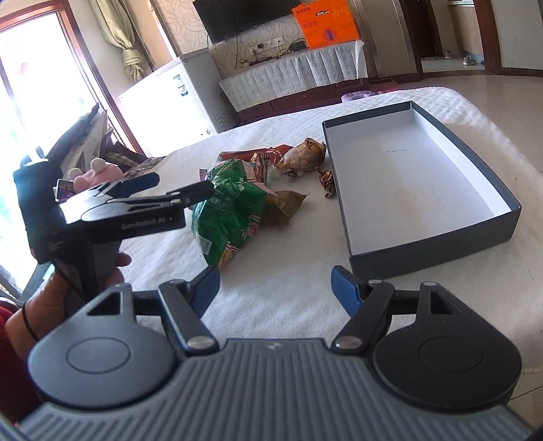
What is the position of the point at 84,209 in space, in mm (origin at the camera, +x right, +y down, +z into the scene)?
(-165, 2, 173)

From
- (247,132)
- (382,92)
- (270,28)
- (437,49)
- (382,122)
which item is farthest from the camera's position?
(437,49)

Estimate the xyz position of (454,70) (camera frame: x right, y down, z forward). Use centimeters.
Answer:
(192.4, -146.9, 187.5)

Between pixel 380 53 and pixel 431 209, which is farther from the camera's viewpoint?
pixel 380 53

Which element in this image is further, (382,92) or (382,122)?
(382,92)

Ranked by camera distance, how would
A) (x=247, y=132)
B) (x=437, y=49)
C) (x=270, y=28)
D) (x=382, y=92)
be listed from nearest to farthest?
(x=247, y=132), (x=382, y=92), (x=270, y=28), (x=437, y=49)

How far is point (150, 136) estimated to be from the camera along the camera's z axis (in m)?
2.228

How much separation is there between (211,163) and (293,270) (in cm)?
41.1

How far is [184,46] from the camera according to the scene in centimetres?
214.5

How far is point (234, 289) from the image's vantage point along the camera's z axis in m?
0.262

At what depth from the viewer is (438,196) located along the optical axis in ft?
0.798

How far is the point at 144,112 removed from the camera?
80.45 inches

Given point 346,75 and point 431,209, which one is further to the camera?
point 346,75

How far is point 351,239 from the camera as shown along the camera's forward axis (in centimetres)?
25.3

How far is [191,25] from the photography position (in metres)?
1.978

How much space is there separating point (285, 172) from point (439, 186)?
22.2cm

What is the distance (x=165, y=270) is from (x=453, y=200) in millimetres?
379

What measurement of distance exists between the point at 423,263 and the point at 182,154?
2.420ft

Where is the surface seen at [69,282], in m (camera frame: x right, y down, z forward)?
(-0.178, 0.065, 0.155)

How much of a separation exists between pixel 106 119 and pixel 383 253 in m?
1.631

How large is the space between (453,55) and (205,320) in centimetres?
396.7

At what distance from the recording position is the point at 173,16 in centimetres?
191.1

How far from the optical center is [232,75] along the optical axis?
6.386 feet
